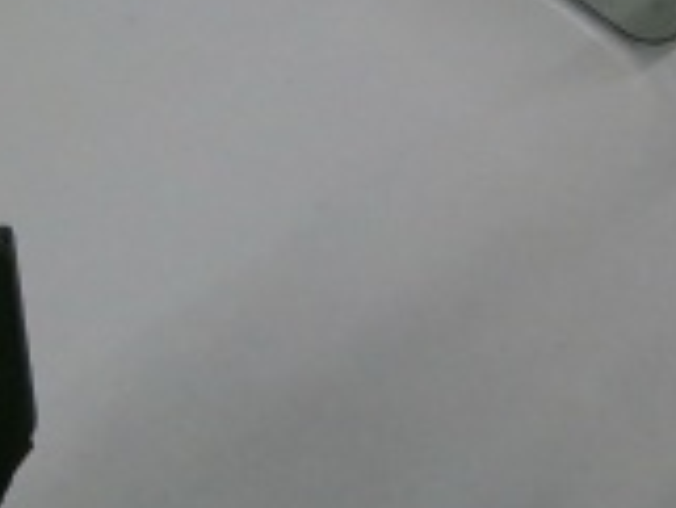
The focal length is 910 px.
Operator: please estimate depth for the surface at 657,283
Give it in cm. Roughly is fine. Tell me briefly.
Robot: The camera is separated from the surface at 657,283 by 17 cm.
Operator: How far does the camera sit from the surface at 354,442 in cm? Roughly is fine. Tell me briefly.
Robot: The surface at 354,442 is at a depth of 16 cm.
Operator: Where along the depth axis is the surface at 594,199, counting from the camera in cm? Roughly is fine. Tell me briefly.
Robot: The depth of the surface at 594,199 is 18 cm.
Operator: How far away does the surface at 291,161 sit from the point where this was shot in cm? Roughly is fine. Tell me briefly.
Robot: Seen from the camera, the surface at 291,161 lies at a depth of 19 cm.
